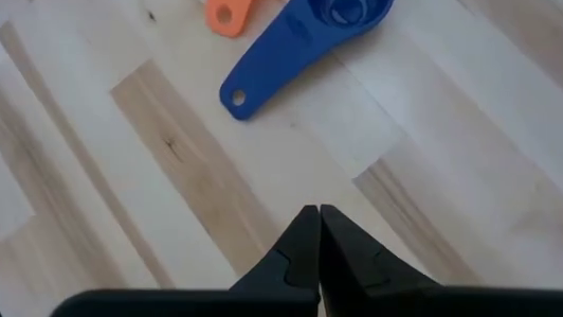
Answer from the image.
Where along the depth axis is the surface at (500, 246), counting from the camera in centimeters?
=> 19.2
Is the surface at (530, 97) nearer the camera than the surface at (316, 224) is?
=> No
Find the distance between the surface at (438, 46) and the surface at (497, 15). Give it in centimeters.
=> 4.1
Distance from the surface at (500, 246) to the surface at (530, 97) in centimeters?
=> 9.0
